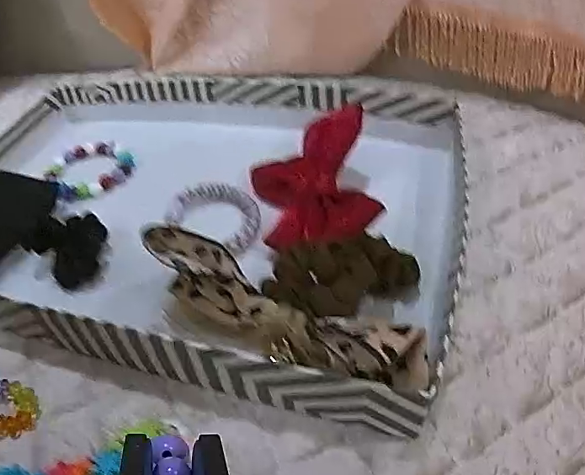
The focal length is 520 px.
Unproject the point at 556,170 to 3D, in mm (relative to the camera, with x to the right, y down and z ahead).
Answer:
(190, -53, 334)

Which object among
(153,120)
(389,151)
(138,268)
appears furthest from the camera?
(153,120)

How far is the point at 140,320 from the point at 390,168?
18.6 centimetres

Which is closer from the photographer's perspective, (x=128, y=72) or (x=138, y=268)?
(x=138, y=268)

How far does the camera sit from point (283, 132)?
373 mm

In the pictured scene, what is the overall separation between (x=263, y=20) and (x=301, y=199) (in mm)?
231

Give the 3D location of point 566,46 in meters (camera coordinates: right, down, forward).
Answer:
(0.225, -0.155, 0.353)

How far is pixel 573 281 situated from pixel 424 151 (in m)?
0.14

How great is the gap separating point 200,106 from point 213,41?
0.389 ft

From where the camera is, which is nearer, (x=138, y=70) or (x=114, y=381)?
(x=114, y=381)

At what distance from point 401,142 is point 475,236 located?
97mm

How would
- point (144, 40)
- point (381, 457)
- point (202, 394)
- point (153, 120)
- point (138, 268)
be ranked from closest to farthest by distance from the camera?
point (381, 457), point (202, 394), point (138, 268), point (153, 120), point (144, 40)

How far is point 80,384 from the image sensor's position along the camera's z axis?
0.22m

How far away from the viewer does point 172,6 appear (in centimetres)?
45.5

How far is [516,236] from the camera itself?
0.29 metres

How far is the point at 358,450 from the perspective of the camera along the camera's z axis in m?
0.20

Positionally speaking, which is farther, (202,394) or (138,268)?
(138,268)

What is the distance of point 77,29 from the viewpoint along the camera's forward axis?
557mm

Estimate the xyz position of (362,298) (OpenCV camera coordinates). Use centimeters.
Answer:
(3.0, 2.5, 21.6)

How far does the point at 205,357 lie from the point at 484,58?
0.33 m

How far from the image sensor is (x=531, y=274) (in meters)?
0.26

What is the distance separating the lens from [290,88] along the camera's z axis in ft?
1.18

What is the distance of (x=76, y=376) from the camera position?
22.6cm
